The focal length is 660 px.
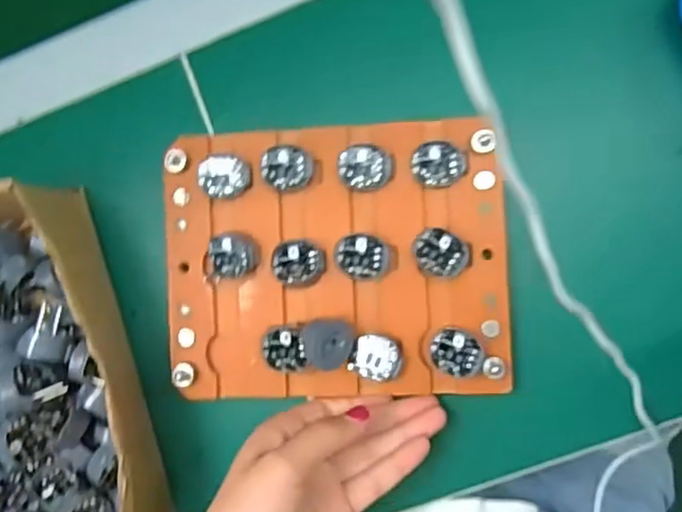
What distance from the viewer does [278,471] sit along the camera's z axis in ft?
0.977

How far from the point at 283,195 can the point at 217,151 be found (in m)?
0.046

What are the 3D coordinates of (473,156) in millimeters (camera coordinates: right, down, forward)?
(72, -54, 357)

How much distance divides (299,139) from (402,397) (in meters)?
0.155

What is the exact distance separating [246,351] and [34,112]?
0.204 m

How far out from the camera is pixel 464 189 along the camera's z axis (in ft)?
1.183

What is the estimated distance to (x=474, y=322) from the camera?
36.0cm

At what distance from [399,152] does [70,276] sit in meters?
0.186

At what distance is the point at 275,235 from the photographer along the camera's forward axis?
1.228ft

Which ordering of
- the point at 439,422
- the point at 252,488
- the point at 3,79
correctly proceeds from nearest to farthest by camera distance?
the point at 252,488, the point at 439,422, the point at 3,79

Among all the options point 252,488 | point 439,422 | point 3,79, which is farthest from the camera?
point 3,79

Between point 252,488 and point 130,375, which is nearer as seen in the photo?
point 252,488

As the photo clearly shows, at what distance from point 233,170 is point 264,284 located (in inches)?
2.62

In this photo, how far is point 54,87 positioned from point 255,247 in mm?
173

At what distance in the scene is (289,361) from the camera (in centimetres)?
36.5

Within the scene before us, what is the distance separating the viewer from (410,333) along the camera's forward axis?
0.365 meters

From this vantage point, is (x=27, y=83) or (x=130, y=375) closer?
(x=130, y=375)

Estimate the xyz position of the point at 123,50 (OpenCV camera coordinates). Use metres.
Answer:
(-0.136, -0.128, 0.413)

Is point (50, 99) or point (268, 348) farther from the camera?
point (50, 99)

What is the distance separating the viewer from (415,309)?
36.5cm

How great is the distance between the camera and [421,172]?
1.188 ft

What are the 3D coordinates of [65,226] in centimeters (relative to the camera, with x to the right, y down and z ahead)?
(-15.1, -1.6, 36.3)

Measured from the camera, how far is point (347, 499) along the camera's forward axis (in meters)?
0.339
